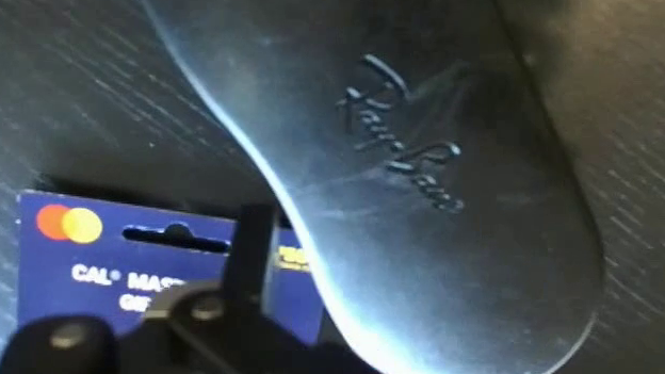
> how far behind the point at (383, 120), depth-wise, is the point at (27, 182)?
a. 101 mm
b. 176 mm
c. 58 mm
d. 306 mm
c.
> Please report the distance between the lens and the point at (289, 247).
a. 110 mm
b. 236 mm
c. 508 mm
b.
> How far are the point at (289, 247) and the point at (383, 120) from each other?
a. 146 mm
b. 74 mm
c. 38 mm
b.
